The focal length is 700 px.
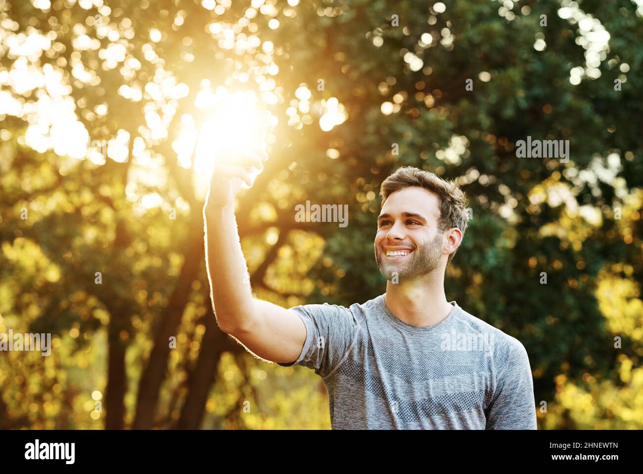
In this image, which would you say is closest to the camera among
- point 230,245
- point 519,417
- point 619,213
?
point 230,245

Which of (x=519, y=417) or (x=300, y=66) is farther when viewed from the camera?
(x=300, y=66)

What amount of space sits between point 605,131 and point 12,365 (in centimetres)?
1152

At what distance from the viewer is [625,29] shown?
10.1 m

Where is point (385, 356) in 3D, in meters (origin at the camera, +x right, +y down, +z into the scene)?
(0.26, 0.48, 2.82)

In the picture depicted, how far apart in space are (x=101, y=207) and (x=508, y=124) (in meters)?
6.81

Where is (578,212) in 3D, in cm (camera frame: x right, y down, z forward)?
(412, -40, 1124)

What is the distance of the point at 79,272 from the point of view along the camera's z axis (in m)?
10.3

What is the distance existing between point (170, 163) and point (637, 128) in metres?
7.18

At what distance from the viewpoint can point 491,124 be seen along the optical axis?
9.89 metres

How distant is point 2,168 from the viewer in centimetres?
1180

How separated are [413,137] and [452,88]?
157 cm

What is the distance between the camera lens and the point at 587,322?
1052cm

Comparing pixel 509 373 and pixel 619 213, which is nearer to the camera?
pixel 509 373

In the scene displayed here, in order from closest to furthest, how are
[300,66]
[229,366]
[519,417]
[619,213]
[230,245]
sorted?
[230,245]
[519,417]
[300,66]
[619,213]
[229,366]

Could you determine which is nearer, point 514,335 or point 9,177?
point 514,335

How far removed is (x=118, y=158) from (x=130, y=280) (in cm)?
203

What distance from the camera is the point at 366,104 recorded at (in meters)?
9.75

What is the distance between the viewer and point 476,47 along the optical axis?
9.48 m

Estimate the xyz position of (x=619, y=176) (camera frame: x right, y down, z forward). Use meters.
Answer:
(4.58, -0.94, 10.81)

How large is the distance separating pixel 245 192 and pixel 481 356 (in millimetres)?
8553

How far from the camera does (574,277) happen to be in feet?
34.3

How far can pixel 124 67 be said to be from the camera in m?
9.87
